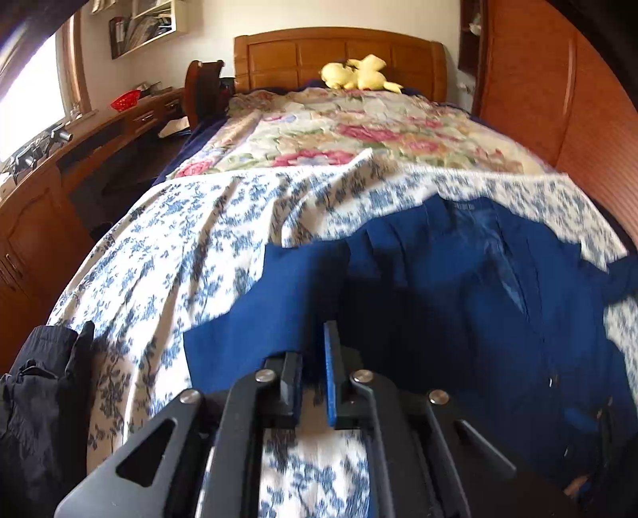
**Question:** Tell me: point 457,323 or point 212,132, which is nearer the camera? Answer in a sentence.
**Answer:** That's point 457,323.

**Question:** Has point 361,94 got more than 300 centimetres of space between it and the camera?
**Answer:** no

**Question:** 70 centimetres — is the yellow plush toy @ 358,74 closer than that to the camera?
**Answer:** no

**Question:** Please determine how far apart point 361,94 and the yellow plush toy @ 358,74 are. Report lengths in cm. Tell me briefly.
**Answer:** approx 19.3 centimetres

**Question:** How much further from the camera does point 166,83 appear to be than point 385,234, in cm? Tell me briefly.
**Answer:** About 86.0 centimetres.

